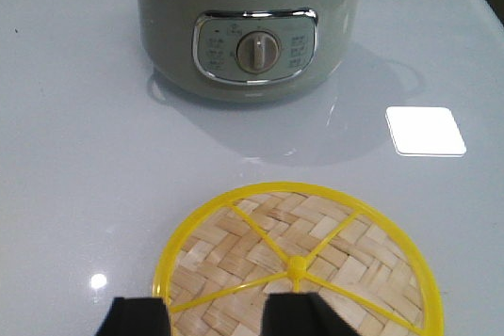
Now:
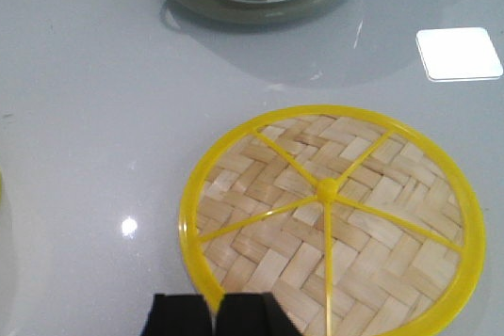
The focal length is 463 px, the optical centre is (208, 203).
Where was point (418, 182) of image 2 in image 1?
[382, 263]
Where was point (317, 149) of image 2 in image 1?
[288, 225]
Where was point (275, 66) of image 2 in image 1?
[252, 141]
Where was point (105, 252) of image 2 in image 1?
[75, 317]
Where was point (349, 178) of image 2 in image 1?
[317, 256]
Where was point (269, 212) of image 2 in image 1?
[241, 285]
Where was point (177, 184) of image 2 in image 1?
[153, 250]
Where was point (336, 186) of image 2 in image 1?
[305, 264]
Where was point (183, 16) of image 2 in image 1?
[168, 88]
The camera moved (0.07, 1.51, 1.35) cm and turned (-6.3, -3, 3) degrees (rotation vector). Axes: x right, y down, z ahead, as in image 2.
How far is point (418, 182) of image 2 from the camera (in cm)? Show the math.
Same point in image 1: (382, 263)
Lens distortion: small
With the camera's turn undone = (382, 263) rotated by (6.3, 3, -3) degrees = (411, 203)
Parallax in y = 203 - 182 = 21 px
Pixels from centre = 203 - 203 = 0 px
Depth = (focal length * move down - pixels from centre * move ahead) / parallax = (463 * 1.51 - 0 * 1.35) / 21 = (699.13 - 0) / 21 = 699.13 / 21 = 33.3 cm
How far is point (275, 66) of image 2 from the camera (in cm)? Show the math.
Same point in image 1: (252, 141)
Lens distortion: small
With the camera's turn undone = (252, 141) rotated by (6.3, 3, -3) degrees = (273, 85)
Parallax in y = 85 - 66 = 19 px
Pixels from centre = 85 - 203 = -118 px
Depth = (focal length * move down - pixels from centre * move ahead) / parallax = (463 * 1.51 - (-118) * 1.35) / 19 = (699.13 - (-159.3)) / 19 = 858.43 / 19 = 45.2 cm
